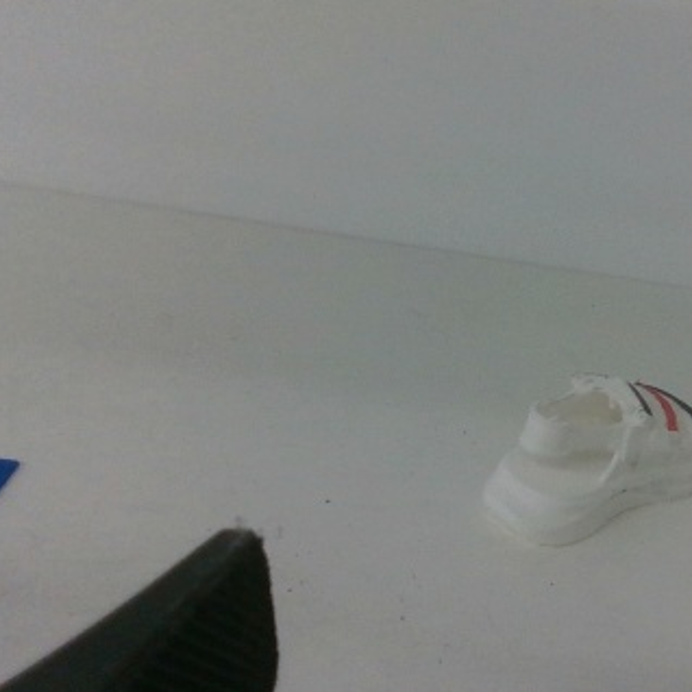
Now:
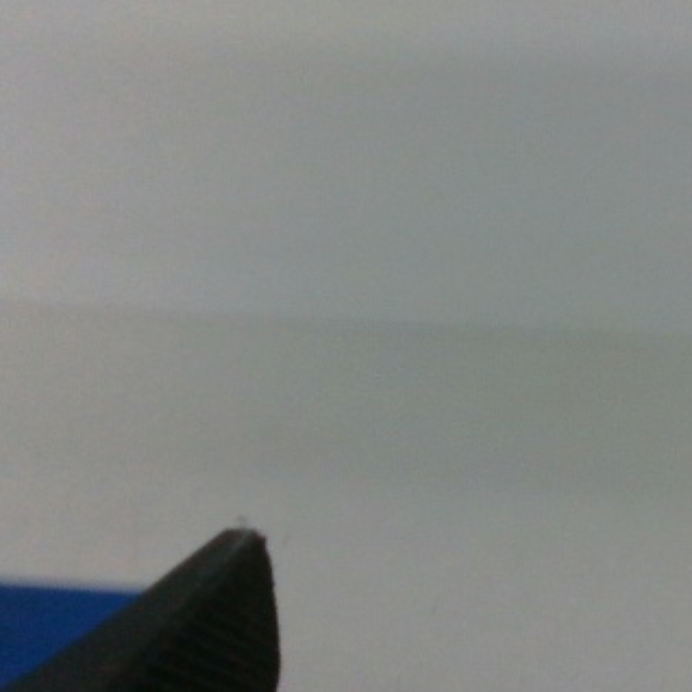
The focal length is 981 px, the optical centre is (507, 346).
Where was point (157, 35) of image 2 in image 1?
out of view
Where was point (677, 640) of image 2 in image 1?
[569, 558]
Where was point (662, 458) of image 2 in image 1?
[565, 384]
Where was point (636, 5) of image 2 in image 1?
out of view
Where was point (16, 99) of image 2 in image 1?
out of view
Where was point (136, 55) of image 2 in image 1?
out of view
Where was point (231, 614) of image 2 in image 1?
on the gripper
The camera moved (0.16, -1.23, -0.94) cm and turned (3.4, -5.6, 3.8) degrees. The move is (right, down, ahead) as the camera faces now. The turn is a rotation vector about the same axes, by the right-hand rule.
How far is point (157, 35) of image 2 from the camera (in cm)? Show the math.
Same point in image 1: out of view, so can't triangulate
Estimated depth ~ 59.3 cm
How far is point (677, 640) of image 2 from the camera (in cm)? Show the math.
Same point in image 1: (569, 558)
Lens distortion: small
With the camera's turn undone = (569, 558) rotated by (-3.4, 5.6, -3.8) degrees = (684, 615)
Shift in y = 615 - 640 = -25 px
Pixels from centre = 615 - 346 = 269 px
Depth = (focal length * move down - pixels from centre * move ahead) / shift = (981 * (-1.23) - 269 * (-0.94)) / (-25) = (-1206.63 - (-252.86)) / (-25) = -953.77 / (-25) = 38.2 cm
